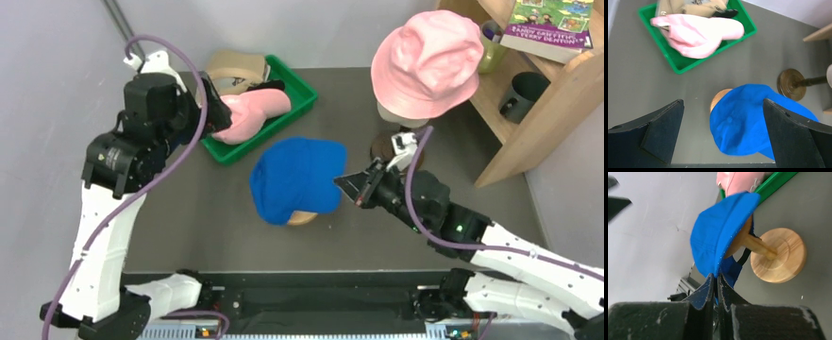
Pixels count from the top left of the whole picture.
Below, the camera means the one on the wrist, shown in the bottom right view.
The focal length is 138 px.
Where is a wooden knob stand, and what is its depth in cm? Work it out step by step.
Pixel: (779, 256)
Edges: (756, 274), (782, 228)
Size in pixels = √((782 - 756)² + (274 - 228)²) = 53 px
Real size ≈ 14.9 cm
Distance = focal length × real size / size in pixels = 138 × 14.9 / 53 = 38.8 cm
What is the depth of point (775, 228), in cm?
39.5
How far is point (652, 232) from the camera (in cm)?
68.1
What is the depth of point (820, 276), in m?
0.297
